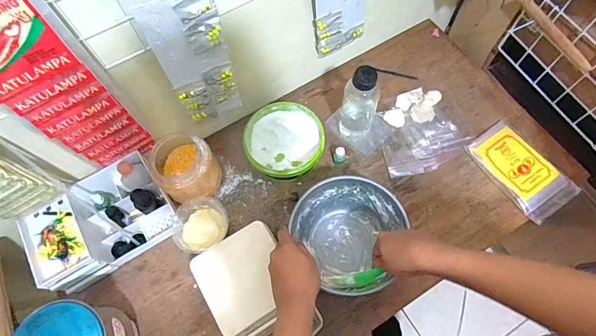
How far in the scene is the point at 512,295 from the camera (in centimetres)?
37.1

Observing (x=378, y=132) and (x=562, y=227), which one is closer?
(x=378, y=132)

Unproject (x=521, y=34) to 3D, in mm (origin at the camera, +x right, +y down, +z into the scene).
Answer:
(474, -283, 763)

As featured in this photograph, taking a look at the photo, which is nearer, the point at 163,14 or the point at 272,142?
the point at 163,14

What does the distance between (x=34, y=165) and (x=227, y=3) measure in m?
0.377

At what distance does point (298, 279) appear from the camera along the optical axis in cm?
51.2

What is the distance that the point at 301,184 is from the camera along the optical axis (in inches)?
28.94

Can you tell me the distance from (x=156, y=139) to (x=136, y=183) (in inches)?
3.41

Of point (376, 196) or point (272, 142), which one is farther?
point (272, 142)

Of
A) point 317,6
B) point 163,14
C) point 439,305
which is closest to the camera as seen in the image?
point 163,14

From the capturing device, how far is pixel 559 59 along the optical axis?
2.337 ft

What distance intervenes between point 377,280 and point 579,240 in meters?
0.614

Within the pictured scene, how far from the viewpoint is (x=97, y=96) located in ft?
1.576

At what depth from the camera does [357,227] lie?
2.274 ft

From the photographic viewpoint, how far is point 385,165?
2.422ft

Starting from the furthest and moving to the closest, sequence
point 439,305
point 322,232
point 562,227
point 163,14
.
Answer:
point 439,305, point 562,227, point 322,232, point 163,14

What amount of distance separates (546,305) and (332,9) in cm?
52.8

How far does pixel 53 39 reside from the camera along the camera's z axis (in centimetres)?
38.5

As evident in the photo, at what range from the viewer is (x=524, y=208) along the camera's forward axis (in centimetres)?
68.6

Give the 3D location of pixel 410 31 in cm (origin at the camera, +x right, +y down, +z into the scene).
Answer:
(27.2, -32.9, 86.8)

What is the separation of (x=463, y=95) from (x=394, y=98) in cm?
14.9

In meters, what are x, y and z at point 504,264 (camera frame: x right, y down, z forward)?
(0.220, 0.103, 0.384)

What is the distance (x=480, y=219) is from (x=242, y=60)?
537 millimetres
